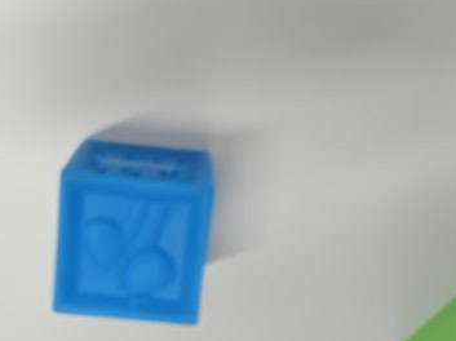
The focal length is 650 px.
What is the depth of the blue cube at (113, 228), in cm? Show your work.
Physical span ≈ 5.2 cm
Edges: (59, 224), (207, 237)
Span in the image = √((207 - 59)² + (237 - 224)²) = 149 px
Distance = focal length · physical span / span in the image = 650 · 5.2 / 149 = 22.7 cm
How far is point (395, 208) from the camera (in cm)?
27.9
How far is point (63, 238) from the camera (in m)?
0.230
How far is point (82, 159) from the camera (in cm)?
24.1
